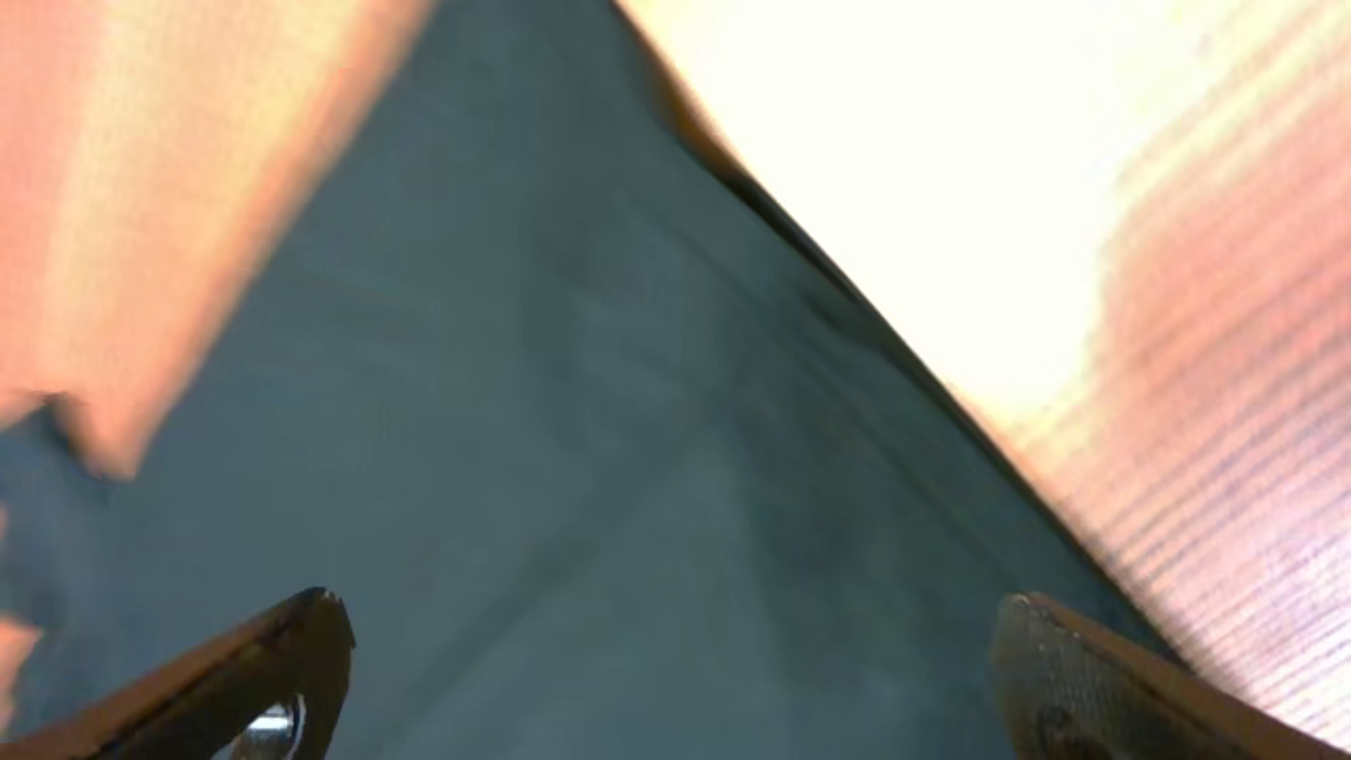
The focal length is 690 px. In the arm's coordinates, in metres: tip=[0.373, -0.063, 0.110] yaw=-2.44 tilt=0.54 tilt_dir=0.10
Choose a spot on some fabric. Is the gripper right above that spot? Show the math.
Fabric: pixel (547, 423)
Going straight down, the gripper lands at: (847, 453)
Gap right in the picture ~ -0.106 m
Gap up in the picture ~ -0.002 m
Picture right, in the arm's axes = (cos(yaw), sin(yaw)) = (cos(-2.44), sin(-2.44)) = (-0.764, -0.645)
Picture up, in the arm's axes = (-sin(yaw), cos(yaw)) = (0.645, -0.764)
Move = gap right * picture right + gap up * picture up = -0.106 * (-0.764, -0.645) + (-0.002) * (0.645, -0.764) = (0.080, 0.070) m
Target = tip + move = (0.373, -0.063) + (0.080, 0.070) = (0.453, 0.007) m
Distance to move = sqrt(0.080**2 + 0.070**2) = 0.106 m
Lined up (within 0.02 m)? 0.106 >= 0.02, so no
